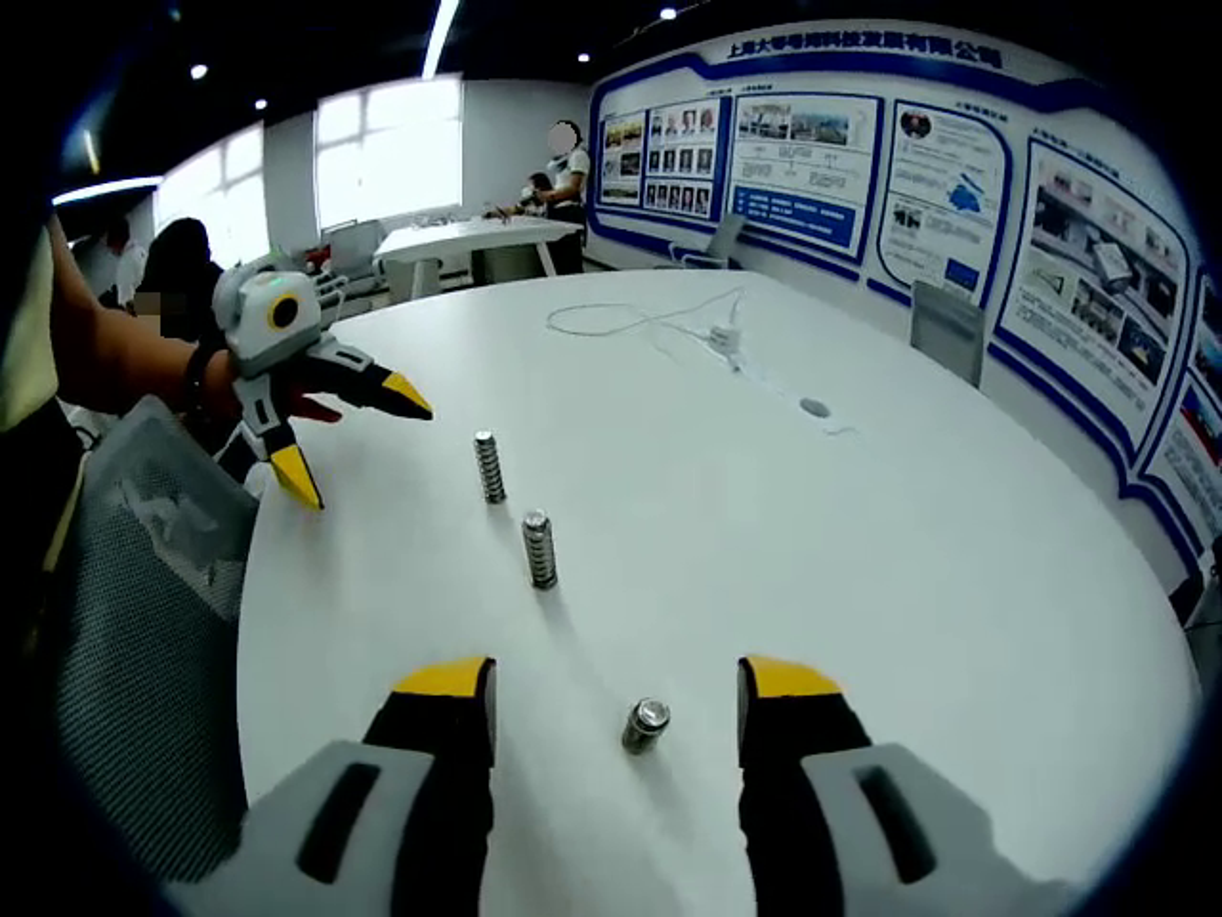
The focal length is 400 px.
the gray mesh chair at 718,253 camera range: 2390 mm
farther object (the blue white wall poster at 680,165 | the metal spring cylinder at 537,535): The blue white wall poster
